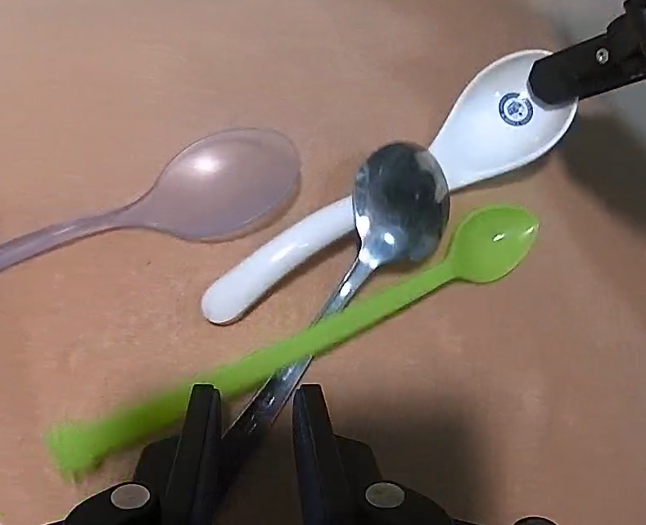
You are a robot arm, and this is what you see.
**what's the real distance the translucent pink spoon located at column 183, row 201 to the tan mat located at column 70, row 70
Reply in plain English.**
3.0 inches or so.

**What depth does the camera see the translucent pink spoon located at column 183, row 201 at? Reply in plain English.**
Around 6.2 inches.

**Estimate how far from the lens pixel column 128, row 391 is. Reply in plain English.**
Depth: 5.2 inches.

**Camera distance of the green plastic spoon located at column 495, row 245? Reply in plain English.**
I'd estimate 6.7 inches.

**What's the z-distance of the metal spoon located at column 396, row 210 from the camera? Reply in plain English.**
Somewhere near 5.9 inches.

